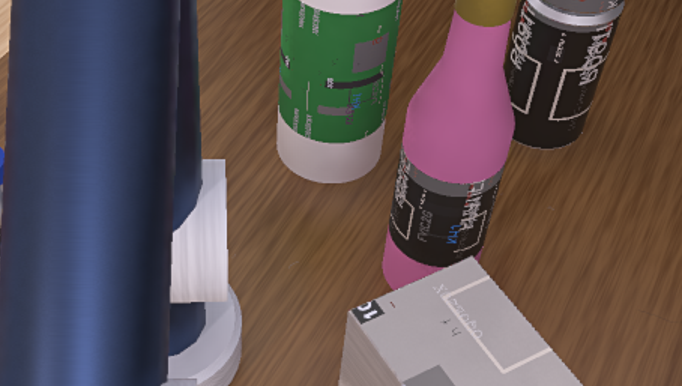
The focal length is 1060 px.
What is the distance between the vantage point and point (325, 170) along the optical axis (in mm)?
736

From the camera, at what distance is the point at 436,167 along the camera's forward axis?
59.1cm

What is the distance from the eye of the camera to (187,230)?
0.523 m

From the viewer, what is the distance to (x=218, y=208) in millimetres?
528

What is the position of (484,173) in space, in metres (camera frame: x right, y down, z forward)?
(0.079, -0.011, 0.595)

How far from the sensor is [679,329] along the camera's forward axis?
0.684 meters

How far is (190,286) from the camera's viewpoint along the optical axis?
1.754ft

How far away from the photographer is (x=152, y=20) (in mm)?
345

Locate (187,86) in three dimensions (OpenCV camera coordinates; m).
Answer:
(-0.068, -0.047, 0.465)

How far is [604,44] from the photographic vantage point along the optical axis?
716 millimetres

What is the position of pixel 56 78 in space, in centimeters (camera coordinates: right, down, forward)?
(-9.1, -3.7, 33.2)

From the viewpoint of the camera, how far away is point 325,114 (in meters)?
0.697
